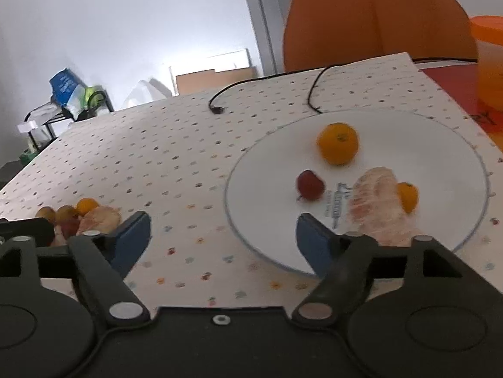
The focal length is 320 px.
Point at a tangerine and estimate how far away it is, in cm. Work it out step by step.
Location: (338, 143)
Opposite edges: (337, 122), (337, 166)
Span in pixels = 166 - 122 = 44 px
Actual span: about 3.9 cm
Distance from the camera = focal length * actual span / span in pixels = 320 * 3.9 / 44 = 28.4 cm
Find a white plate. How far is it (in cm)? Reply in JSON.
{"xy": [256, 201], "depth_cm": 25.3}
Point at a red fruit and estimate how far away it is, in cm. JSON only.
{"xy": [310, 185], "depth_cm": 25.2}
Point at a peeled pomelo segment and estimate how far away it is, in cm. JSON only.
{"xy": [379, 205], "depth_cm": 19.9}
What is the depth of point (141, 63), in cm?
183.7
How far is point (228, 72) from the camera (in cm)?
173.3
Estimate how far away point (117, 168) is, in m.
0.412
